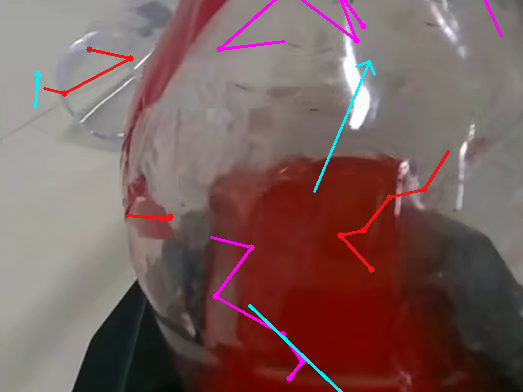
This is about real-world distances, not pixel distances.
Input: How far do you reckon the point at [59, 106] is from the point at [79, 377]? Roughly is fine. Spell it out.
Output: eleven inches
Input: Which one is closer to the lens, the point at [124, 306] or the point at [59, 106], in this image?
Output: the point at [124, 306]
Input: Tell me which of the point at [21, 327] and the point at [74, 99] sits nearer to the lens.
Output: the point at [21, 327]
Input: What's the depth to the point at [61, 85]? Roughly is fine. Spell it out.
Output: thirteen inches
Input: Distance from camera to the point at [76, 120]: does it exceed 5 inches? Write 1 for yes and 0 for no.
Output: 1
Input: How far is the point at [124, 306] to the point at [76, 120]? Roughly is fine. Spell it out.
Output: ten inches
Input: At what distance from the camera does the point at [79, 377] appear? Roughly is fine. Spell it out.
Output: three inches
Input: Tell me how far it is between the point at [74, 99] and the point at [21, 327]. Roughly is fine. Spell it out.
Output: six inches
